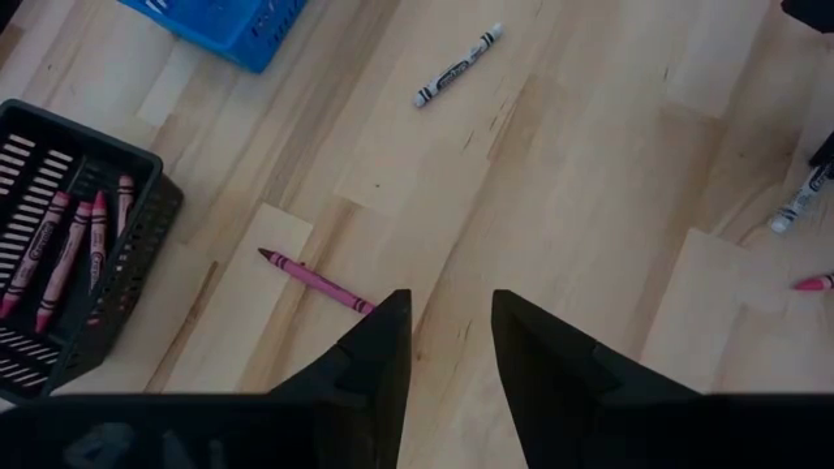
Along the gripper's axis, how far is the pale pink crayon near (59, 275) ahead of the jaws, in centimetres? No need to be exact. 16 centimetres.
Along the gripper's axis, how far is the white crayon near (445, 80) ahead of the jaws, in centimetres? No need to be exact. 22 centimetres.
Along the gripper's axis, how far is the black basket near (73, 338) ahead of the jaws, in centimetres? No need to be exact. 10 centimetres.
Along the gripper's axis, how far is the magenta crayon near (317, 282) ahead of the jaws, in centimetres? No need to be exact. 16 centimetres.
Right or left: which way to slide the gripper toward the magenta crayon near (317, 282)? Left.
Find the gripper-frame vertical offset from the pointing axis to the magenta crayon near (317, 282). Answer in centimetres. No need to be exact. Down 7 centimetres.
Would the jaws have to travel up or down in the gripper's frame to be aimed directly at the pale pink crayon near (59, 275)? Down.
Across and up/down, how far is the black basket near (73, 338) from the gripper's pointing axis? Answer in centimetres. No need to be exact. Left 20 centimetres, then down 8 centimetres.
